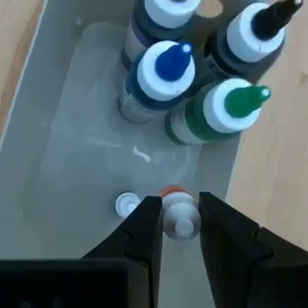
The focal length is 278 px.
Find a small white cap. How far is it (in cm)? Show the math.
Location: (127, 203)
Edges: (116, 212), (134, 193)
Size in pixels = sqrt((134 - 116)**2 + (212 - 193)**2) = 26 px
True size ~ 1.8 cm
Distance = focal length * true size / size in pixels = 278 * 1.8 / 26 = 19.2 cm
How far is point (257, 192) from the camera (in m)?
0.252
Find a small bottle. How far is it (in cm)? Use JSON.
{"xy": [177, 212], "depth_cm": 9.5}
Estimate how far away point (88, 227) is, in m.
0.218
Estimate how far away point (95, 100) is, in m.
0.221
